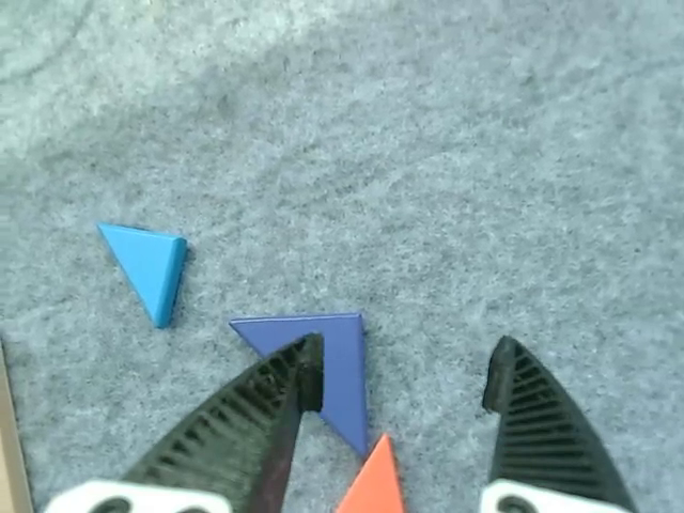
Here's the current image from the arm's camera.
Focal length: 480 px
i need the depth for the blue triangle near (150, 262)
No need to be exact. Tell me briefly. It's roughly 0.18 meters from the lens.
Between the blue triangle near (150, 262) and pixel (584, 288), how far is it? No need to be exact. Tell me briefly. approx 0.15 meters
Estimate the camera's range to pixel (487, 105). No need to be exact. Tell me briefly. 0.18 meters.
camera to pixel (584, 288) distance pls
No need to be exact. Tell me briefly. Depth: 0.17 meters.
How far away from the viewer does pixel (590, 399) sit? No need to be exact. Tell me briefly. Close to 0.16 meters.
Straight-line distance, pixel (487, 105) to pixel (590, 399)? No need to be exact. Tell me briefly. 0.11 meters or so.
